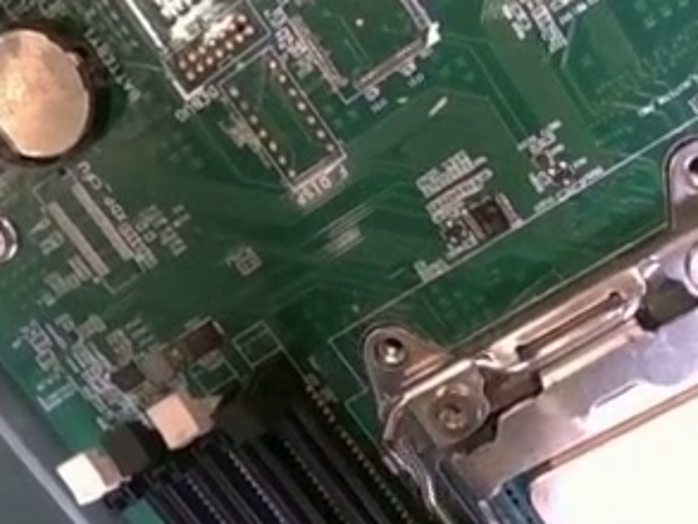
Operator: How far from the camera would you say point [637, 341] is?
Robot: The distance from the camera to point [637, 341] is 0.139m.
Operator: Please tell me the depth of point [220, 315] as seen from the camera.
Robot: Point [220, 315] lies at roughly 0.159m from the camera.
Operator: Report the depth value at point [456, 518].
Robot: The range from the camera to point [456, 518] is 0.159m.
